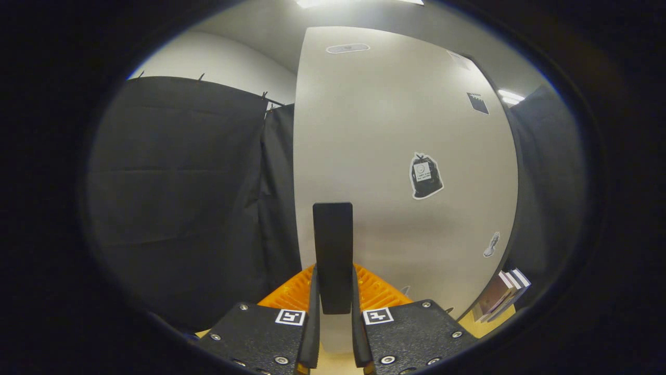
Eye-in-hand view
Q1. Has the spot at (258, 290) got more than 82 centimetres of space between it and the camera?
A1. no

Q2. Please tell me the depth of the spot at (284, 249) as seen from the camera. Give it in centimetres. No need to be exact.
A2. 40 centimetres

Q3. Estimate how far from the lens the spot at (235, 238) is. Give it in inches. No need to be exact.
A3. 14 inches

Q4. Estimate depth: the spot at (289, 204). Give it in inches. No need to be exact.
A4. 16 inches

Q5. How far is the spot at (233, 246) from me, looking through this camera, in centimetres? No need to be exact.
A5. 34 centimetres

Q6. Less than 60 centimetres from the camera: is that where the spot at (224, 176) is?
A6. yes

